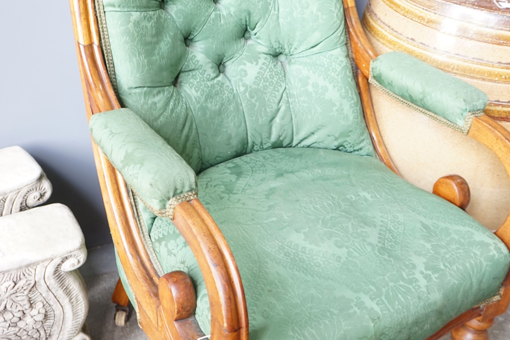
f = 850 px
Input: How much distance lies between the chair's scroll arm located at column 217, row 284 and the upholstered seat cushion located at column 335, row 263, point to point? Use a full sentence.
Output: The Euclidean distance from the chair's scroll arm located at column 217, row 284 to the upholstered seat cushion located at column 335, row 263 measures 0.29 meters.
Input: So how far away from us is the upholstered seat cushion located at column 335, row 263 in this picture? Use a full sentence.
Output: The upholstered seat cushion located at column 335, row 263 sits 1.46 meters from the camera.
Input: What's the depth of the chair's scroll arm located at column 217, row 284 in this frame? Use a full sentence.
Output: The chair's scroll arm located at column 217, row 284 sits 1.24 meters from the camera.
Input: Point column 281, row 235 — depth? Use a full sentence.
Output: The z-distance from the camera to point column 281, row 235 is 1.51 meters.
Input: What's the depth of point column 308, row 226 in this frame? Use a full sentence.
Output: The camera is separated from point column 308, row 226 by 1.54 meters.
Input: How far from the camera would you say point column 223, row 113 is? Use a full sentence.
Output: Seen from the camera, point column 223, row 113 lies at a depth of 1.74 meters.
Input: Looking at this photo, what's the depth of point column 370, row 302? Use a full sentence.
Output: Point column 370, row 302 lies at roughly 1.42 meters from the camera.
